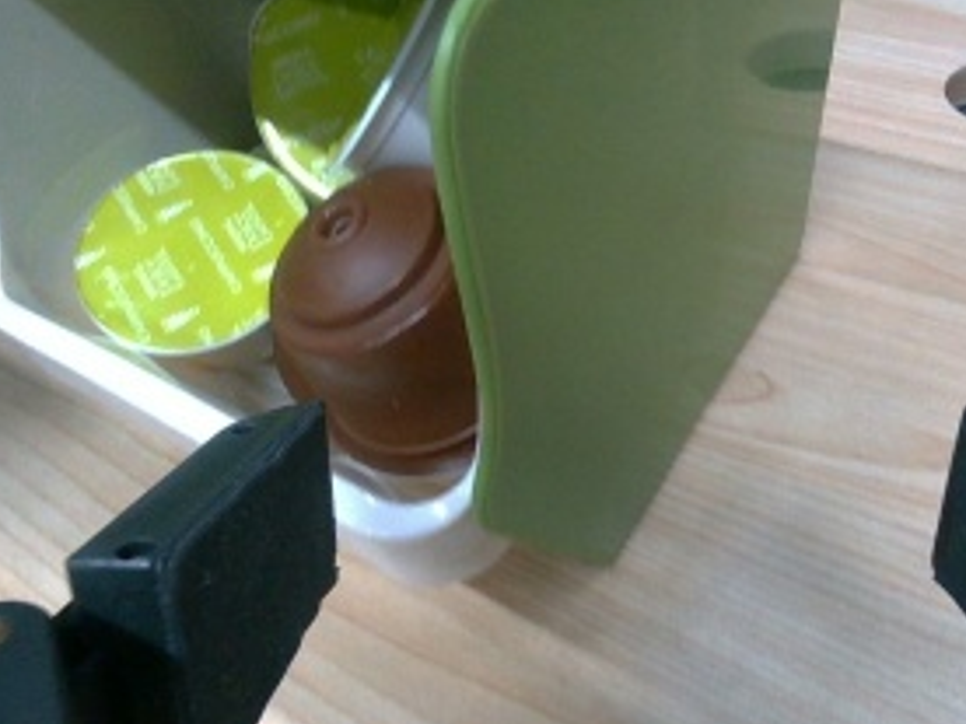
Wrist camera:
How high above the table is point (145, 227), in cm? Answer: 6.0
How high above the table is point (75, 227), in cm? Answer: 6.3
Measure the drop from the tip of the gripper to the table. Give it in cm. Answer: 6.5
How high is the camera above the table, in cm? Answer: 15.7
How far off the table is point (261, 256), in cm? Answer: 5.3
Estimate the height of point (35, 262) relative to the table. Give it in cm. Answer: 6.3
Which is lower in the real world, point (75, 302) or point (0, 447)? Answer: point (0, 447)
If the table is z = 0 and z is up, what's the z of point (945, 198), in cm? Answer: 0.0
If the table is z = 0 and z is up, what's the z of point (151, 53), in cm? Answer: 8.6
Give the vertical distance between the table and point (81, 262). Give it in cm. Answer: 5.8
